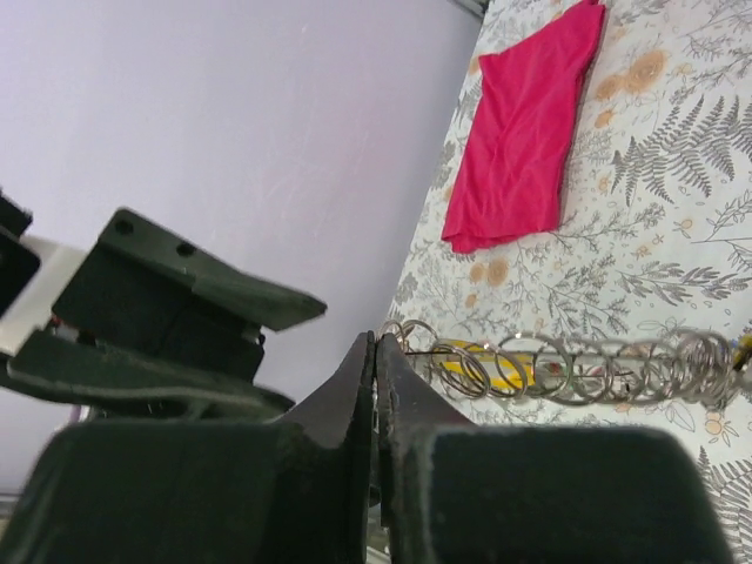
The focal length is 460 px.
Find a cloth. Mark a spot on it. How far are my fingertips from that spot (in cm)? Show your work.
Where the fingertips would meet: at (378, 344), depth ≈ 14.9 cm
Cloth: at (505, 194), depth ≈ 57.9 cm
Ahead = object depth - fingertip depth = 57.9 - 14.9 = 43.0 cm
Right of the fingertips ≈ 15.9 cm
Down from the fingertips ≈ -13.6 cm
Distance = √(ahead² + right² + down²) = √(43.0² + 15.9² + (-13.6)²) = 47.8 cm
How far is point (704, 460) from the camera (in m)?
0.328
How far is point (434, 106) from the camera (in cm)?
85.9
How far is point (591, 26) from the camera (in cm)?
53.5
